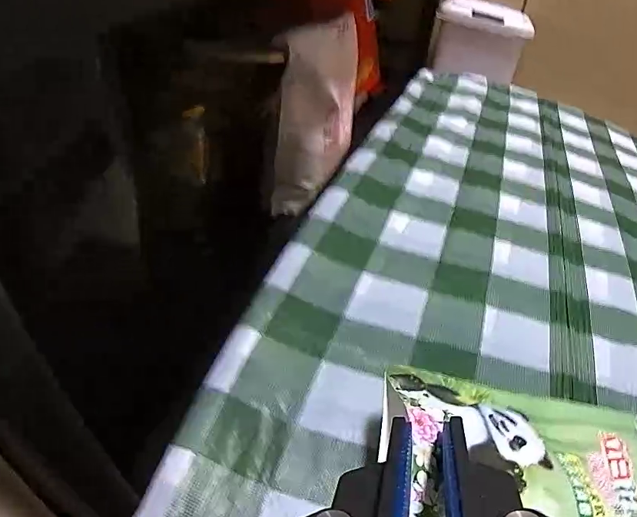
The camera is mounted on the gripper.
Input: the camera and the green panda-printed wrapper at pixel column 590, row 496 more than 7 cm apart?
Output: yes
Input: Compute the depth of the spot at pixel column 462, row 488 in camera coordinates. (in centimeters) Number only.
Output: 8.4
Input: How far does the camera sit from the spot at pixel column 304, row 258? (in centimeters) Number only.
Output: 22.8
